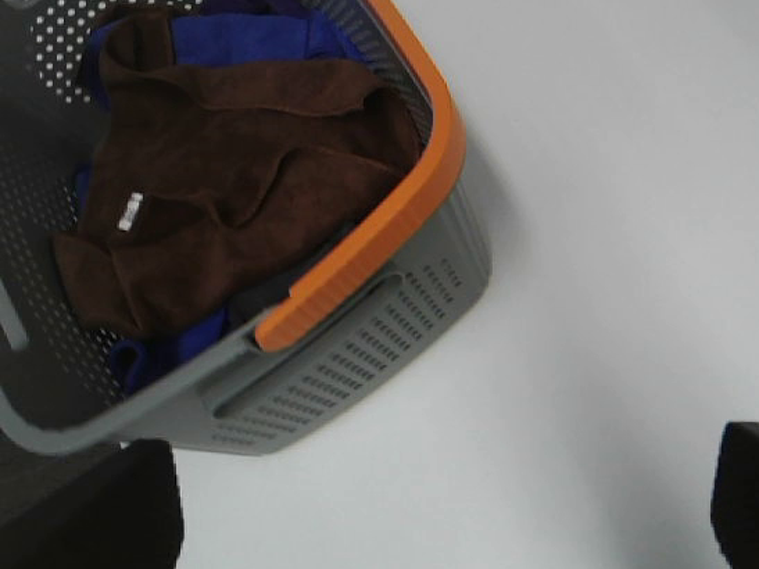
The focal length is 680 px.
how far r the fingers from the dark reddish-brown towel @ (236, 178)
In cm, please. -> 40.3 cm
